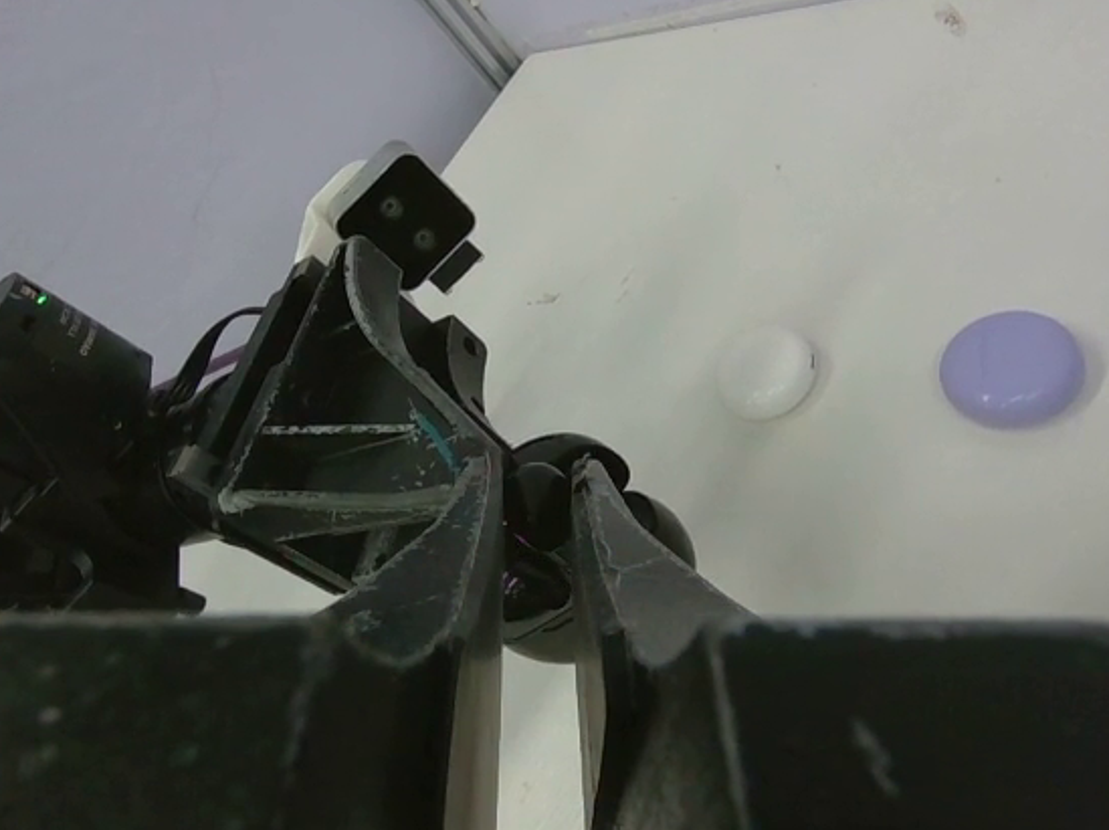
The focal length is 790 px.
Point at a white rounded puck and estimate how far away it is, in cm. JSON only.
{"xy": [768, 362], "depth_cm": 38.6}
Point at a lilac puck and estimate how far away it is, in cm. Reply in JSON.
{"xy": [1011, 370], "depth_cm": 30.0}
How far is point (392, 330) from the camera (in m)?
0.236
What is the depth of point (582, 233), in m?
0.562
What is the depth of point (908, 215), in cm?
39.5
